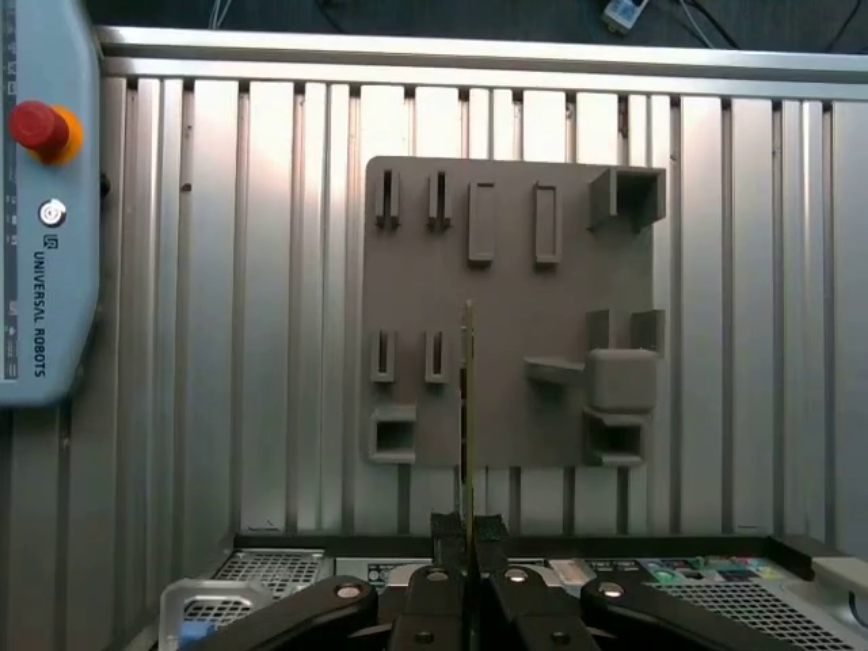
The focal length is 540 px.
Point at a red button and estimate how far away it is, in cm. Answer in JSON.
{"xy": [37, 128], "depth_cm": 31.9}
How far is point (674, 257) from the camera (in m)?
0.399
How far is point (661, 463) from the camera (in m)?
0.391
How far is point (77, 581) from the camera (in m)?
0.369
